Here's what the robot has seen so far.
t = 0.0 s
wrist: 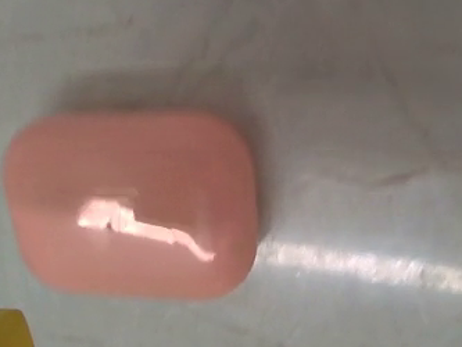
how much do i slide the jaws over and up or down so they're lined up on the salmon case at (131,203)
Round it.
Left 4 cm, up 1 cm.
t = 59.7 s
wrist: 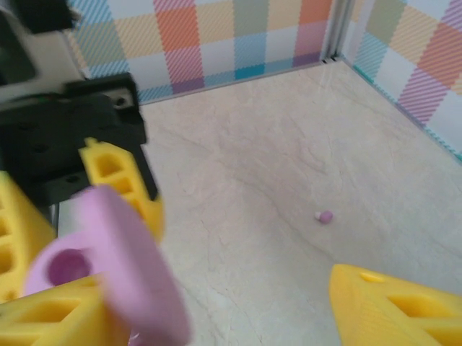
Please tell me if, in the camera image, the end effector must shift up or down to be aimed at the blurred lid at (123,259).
Up.
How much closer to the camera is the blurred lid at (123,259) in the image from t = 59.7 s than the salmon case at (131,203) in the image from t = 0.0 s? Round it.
5 cm.
